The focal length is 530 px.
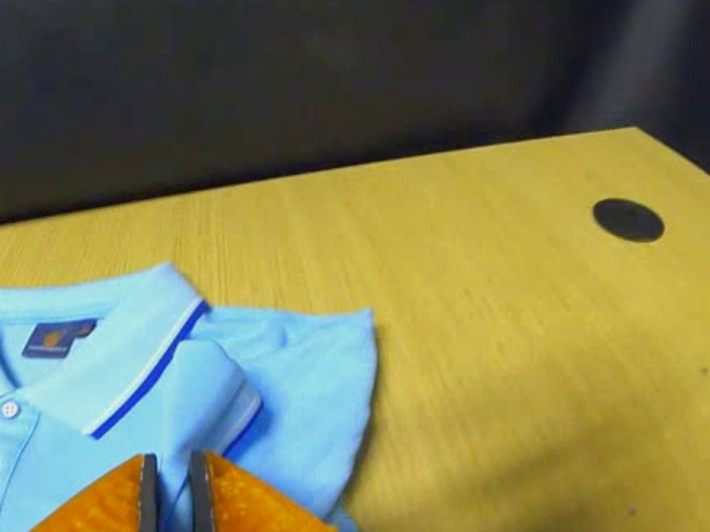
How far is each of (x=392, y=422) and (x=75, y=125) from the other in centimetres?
29.2

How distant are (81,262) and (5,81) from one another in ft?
0.50

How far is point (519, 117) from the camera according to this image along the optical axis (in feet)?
1.47

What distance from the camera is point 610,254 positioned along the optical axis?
11.98 inches

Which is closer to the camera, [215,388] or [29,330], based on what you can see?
[215,388]

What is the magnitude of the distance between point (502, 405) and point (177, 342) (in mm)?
162

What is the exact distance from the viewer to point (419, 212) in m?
0.35

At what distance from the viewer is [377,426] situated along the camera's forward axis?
0.701 feet

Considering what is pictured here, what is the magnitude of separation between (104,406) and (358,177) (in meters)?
0.26

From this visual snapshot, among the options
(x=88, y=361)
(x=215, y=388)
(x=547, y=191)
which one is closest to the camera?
(x=215, y=388)

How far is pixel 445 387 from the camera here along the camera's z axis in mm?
230

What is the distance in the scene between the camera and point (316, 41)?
0.33 m

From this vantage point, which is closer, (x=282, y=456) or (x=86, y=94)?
(x=282, y=456)

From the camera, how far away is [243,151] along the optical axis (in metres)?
0.37

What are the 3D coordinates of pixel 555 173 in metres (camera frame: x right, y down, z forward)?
(0.164, -0.076, 0.385)

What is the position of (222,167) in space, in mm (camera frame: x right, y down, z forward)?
(-97, -84, 369)

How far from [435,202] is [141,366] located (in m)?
0.23

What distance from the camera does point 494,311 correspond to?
0.27 meters

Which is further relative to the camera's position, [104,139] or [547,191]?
[547,191]

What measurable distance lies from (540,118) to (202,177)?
325mm

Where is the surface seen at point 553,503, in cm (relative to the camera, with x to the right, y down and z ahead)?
(9.1, 10.7, 18.1)

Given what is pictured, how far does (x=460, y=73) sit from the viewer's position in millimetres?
392

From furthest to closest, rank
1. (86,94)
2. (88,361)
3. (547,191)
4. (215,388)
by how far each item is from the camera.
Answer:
(547,191) → (86,94) → (88,361) → (215,388)
